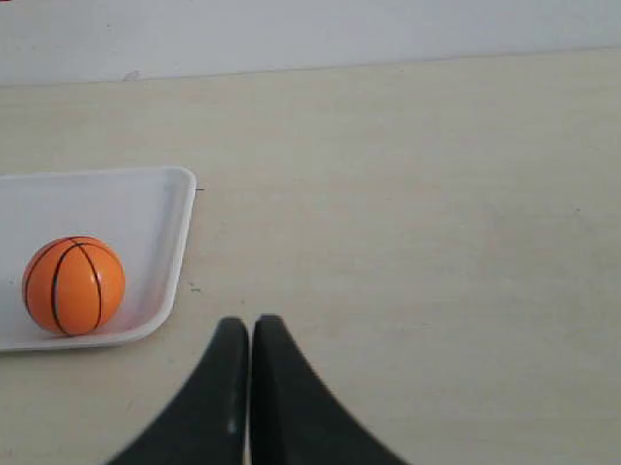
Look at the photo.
Which side edge, left or right, would the orange ball leave the frame through if it took the shortest horizontal path out? left
If a marble started at the orange ball and rolled straight toward the right edge of the photo, would it cross the photo's centre line? yes
